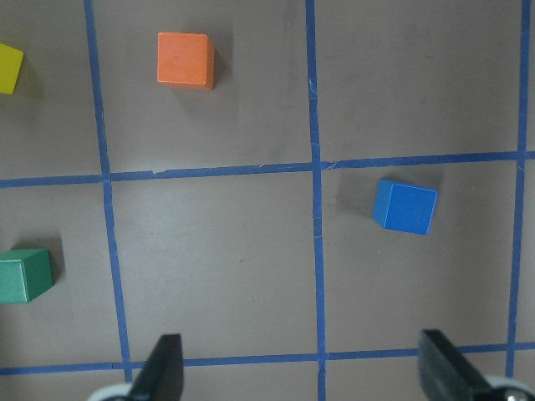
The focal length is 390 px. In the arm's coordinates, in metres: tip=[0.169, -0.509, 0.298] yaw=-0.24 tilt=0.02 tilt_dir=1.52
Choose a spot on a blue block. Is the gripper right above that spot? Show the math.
Blue block: pixel (404, 208)
Where the gripper would land: (281, 227)
Offset right in the image ≈ 0.126 m
Offset up in the image ≈ 0.026 m
Image right, in the arm's axes = (cos(yaw), sin(yaw)) = (cos(-0.24), sin(-0.24)) = (0.971, -0.238)
Image up, in the arm's axes = (-sin(yaw), cos(yaw)) = (0.238, 0.971)
Move = offset right × image right + offset up × image up = 0.126 × (0.971, -0.238) + 0.026 × (0.238, 0.971) = (0.129, -0.005) m
Target = tip + move = (0.169, -0.509) + (0.129, -0.005) = (0.298, -0.514) m
Distance to move = √(0.129² + (-0.005)²) = 0.129 m
Lined up (within 0.02 m)? 0.129 ≥ 0.02, so no
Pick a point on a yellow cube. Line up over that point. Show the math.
Yellow cube: pixel (10, 56)
Where the gripper would land: (281, 227)
Offset right in the image ≈ -0.281 m
Offset up in the image ≈ 0.194 m
Image right, in the arm's axes = (cos(yaw), sin(yaw)) = (cos(-0.24), sin(-0.24)) = (0.971, -0.238)
Image up, in the arm's axes = (-sin(yaw), cos(yaw)) = (0.238, 0.971)
Move = offset right × image right + offset up × image up = -0.281 × (0.971, -0.238) + 0.194 × (0.238, 0.971) = (-0.227, 0.255) m
Target = tip + move = (0.169, -0.509) + (-0.227, 0.255) = (-0.058, -0.254) m
Distance to move = √((-0.227)² + 0.255²) = 0.341 m
Lined up before the move (within 0.02 m)? 0.341 ≥ 0.02, so no
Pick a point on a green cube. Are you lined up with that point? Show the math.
Green cube: pixel (25, 267)
Where the gripper would land: (281, 227)
Offset right in the image ≈ -0.279 m
Offset up in the image ≈ -0.031 m
Image right, in the arm's axes = (cos(yaw), sin(yaw)) = (cos(-0.24), sin(-0.24)) = (0.971, -0.238)
Image up, in the arm's axes = (-sin(yaw), cos(yaw)) = (0.238, 0.971)
Move = offset right × image right + offset up × image up = -0.279 × (0.971, -0.238) + (-0.031) × (0.238, 0.971) = (-0.278, 0.036) m
Target = tip + move = (0.169, -0.509) + (-0.278, 0.036) = (-0.109, -0.473) m
Distance to move = √((-0.278)² + 0.036²) = 0.280 m
Lined up (within 0.02 m)? 0.280 ≥ 0.02, so no
